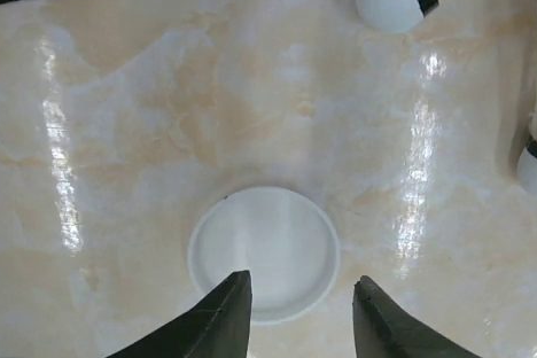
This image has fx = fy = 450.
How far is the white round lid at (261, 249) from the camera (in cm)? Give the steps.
True size: about 6.7 cm
Endpoints: (203, 218), (331, 288)
Apparent size = sqrt((331 - 203)^2 + (288 - 218)^2) = 146 px
Distance from the camera = focal length * true size / apparent size = 450 * 6.7 / 146 = 20.7 cm
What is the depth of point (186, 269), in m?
0.201
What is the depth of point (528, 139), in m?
0.193
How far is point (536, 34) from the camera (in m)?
0.176
